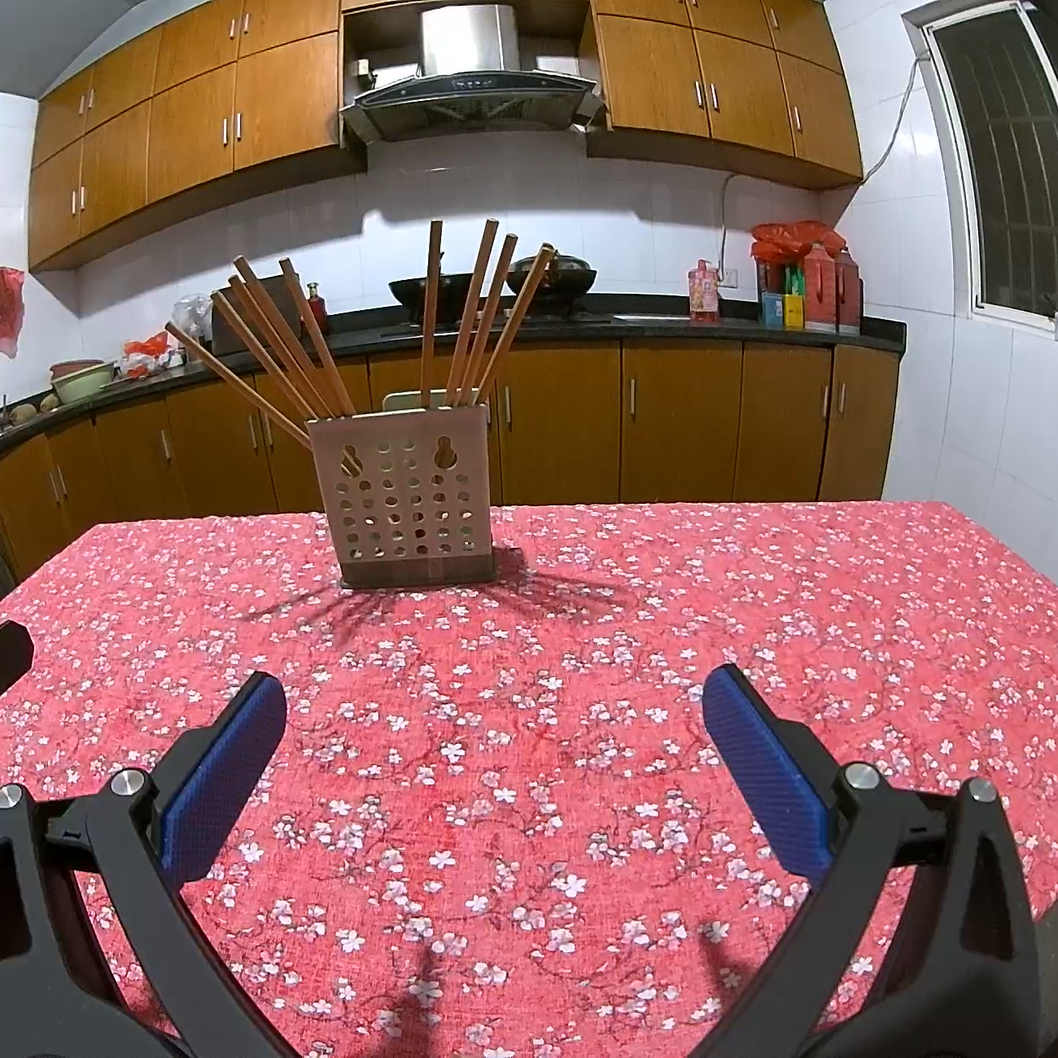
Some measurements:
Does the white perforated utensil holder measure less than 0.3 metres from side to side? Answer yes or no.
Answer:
Yes.
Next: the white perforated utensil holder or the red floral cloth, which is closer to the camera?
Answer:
The red floral cloth.
